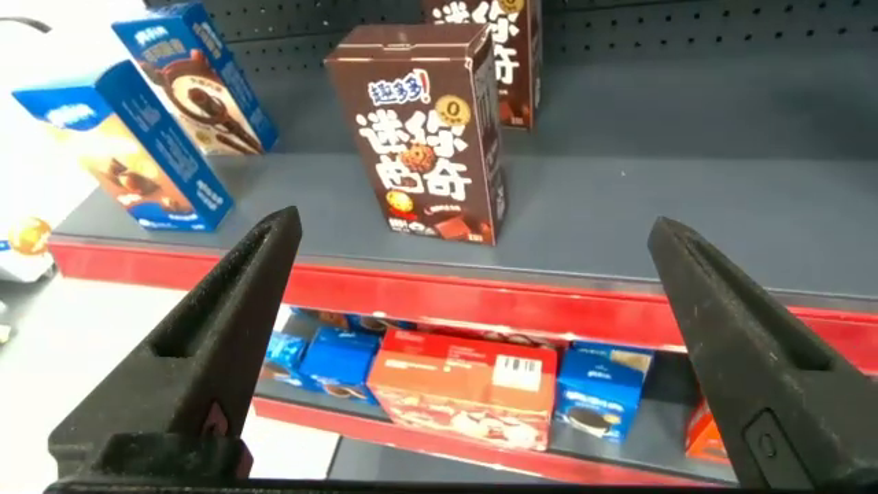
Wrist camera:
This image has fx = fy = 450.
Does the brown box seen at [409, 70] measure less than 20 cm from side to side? yes
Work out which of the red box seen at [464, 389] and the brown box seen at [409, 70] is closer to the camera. the brown box
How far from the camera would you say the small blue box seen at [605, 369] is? around 0.56 m
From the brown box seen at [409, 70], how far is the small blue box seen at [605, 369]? around 0.46 m
